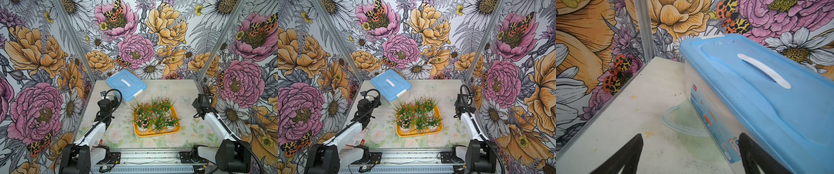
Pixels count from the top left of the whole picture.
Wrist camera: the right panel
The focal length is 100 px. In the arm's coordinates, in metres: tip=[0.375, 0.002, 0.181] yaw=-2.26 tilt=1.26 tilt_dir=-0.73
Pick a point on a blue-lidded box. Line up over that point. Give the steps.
Blue-lidded box: pixel (759, 93)
Going straight down, the gripper lands at: (682, 167)
Offset right in the image ≈ 0.107 m
Offset up in the image ≈ 0.066 m
Image right, in the arm's axes = (cos(yaw), sin(yaw)) = (cos(-2.26), sin(-2.26)) = (-0.636, -0.772)
Image up, in the arm's axes = (-sin(yaw), cos(yaw)) = (0.772, -0.636)
Move = offset right * image right + offset up * image up = 0.107 * (-0.636, -0.772) + 0.066 * (0.772, -0.636) = (-0.017, -0.125) m
Target = tip + move = (0.375, 0.002) + (-0.017, -0.125) = (0.358, -0.123) m
Distance to move = sqrt((-0.017)^2 + (-0.125)^2) = 0.126 m
Lined up before moving (within 0.02 m)? 0.126 >= 0.02, so no
